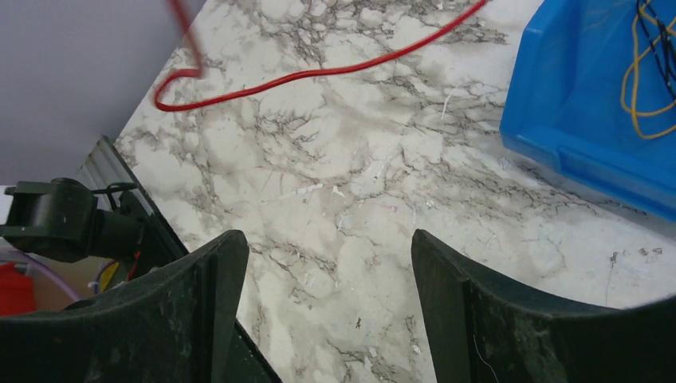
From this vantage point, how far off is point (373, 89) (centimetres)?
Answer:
approximately 37.3 centimetres
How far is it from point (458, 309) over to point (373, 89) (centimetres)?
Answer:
approximately 31.7 centimetres
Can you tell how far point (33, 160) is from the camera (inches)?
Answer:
approximately 24.0 inches
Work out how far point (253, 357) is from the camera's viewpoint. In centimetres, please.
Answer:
approximately 34.7 centimetres
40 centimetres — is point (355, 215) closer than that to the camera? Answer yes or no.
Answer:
yes
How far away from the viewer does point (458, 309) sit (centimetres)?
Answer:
approximately 8.9 centimetres
